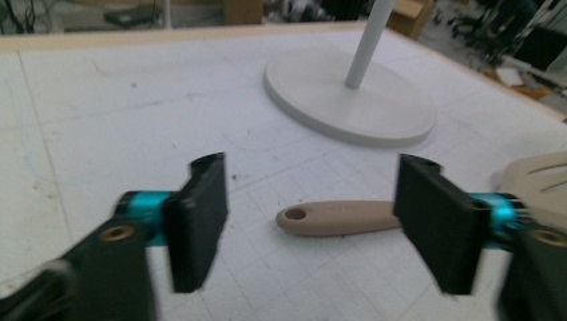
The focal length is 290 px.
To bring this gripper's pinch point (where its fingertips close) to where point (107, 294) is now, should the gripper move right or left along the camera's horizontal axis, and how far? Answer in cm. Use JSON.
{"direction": "left", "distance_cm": 3.9}

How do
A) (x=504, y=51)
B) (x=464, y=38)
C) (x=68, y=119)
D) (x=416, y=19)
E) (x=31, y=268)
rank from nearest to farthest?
(x=31, y=268), (x=68, y=119), (x=416, y=19), (x=504, y=51), (x=464, y=38)

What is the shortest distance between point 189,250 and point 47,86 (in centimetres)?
28.3

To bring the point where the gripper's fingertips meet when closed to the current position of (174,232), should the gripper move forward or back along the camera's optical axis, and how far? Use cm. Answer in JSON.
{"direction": "back", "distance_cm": 4.4}

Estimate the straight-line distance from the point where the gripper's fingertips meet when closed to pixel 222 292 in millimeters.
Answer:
88

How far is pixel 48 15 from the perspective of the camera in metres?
1.54

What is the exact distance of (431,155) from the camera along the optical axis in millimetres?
293

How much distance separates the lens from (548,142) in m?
0.37

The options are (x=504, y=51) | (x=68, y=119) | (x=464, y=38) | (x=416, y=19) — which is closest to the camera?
(x=68, y=119)

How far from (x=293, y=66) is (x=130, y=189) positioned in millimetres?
244

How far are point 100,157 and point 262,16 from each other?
240.6 centimetres

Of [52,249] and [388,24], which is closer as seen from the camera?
[52,249]

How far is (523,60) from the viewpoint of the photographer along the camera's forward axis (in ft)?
9.22

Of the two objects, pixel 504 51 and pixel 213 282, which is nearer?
pixel 213 282

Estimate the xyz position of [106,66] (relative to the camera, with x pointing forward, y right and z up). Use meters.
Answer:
(0.303, -0.187, 0.099)

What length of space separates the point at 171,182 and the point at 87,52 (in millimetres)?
220

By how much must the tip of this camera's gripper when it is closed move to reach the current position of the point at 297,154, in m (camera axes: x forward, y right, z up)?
(0.141, 0.003, 0.013)

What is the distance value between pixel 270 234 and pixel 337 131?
131mm

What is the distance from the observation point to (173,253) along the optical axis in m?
0.07

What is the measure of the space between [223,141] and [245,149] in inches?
0.78

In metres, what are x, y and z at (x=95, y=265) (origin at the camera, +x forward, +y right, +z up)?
(0.054, -0.036, -0.020)

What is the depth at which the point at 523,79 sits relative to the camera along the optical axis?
2.36 m

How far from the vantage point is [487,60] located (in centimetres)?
282.9

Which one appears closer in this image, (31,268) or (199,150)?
(31,268)

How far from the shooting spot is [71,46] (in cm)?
32.0

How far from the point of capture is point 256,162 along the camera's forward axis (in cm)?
23.7

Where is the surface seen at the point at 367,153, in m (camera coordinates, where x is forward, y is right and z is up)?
(0.276, 0.079, 0.007)
